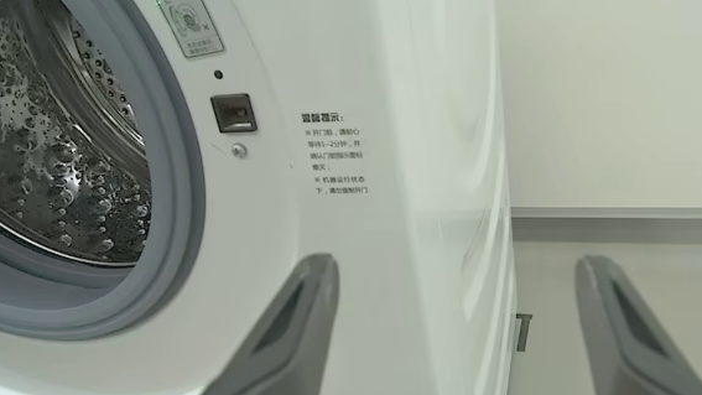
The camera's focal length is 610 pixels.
Input: What's the range from the camera to the spot at pixel (582, 204)? Tell me briefly.
Output: Depth: 0.915 meters.
Input: Kindly provide the distance between the spot at pixel (160, 62) and the spot at pixel (203, 145). Tell me briefly.
Output: approx 0.047 meters
Input: How much distance lies between the spot at pixel (665, 144) and the spot at pixel (582, 204), point to point? Tell me briefly.
Output: It comes to 0.150 meters.
Input: Estimate how far from the lens the spot at pixel (160, 62) is. Tell me briefly.
Output: 0.340 meters or so.
Input: What distance separates the spot at pixel (383, 74) from the camera? Tell me briefly.
Output: About 0.288 meters.
Input: What's the length of the vector from the spot at pixel (383, 74) to the spot at pixel (103, 1)? Tell me briefly.
Output: roughly 0.151 meters
Input: Please tell me the depth of the spot at pixel (665, 144) as seen from the camera. Tell me briefly.
Output: The depth is 0.836 meters.
